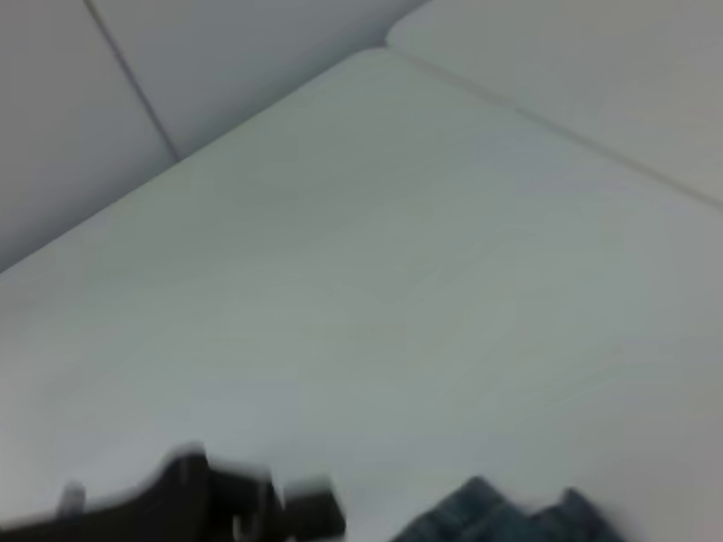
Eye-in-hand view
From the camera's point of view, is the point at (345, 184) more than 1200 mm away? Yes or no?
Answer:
no
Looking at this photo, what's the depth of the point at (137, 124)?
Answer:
818 mm
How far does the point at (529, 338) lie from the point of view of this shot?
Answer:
546 mm
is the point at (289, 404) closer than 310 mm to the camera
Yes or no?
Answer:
no
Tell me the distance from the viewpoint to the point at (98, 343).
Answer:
683 mm
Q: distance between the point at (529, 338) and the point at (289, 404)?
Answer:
138 mm
